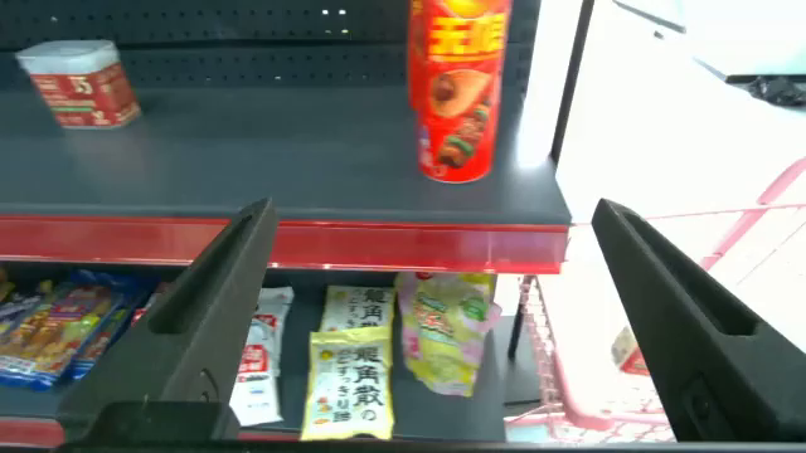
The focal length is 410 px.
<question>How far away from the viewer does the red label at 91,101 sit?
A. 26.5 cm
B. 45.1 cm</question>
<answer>B</answer>
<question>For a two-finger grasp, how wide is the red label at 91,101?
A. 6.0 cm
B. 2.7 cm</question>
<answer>A</answer>
